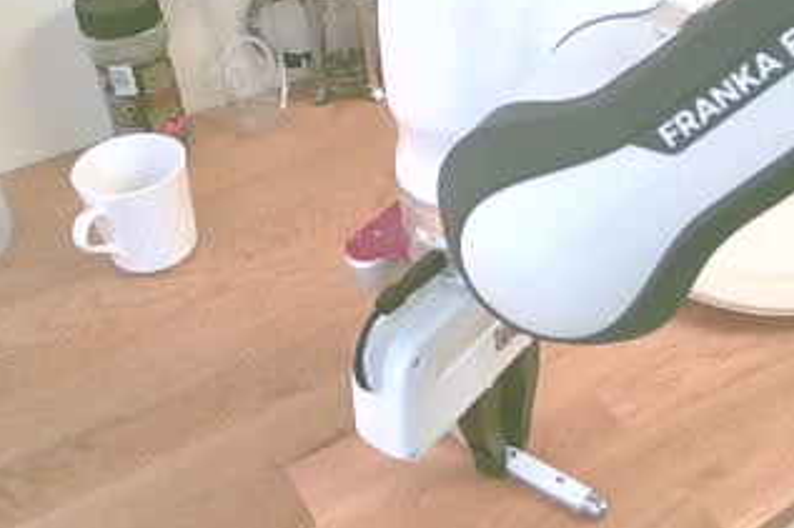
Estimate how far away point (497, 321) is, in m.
0.518
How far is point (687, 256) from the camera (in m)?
0.323
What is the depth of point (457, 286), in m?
0.488
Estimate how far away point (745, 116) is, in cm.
29.4
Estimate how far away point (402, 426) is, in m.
0.471
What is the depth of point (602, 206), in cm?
31.9
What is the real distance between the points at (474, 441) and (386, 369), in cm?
14.7
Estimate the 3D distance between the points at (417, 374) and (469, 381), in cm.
5.3
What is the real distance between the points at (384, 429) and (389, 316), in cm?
6.2
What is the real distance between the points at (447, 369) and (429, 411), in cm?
2.2
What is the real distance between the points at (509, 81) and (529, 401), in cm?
25.0
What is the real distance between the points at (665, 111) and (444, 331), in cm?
21.3
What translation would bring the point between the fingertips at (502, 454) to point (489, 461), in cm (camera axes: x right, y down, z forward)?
-0.7, -0.1, -2.2
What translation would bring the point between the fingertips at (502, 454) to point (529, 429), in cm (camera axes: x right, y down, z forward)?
1.7, -1.7, -0.4
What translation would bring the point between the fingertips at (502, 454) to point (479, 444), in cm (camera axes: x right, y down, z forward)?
-1.3, -1.4, -3.0
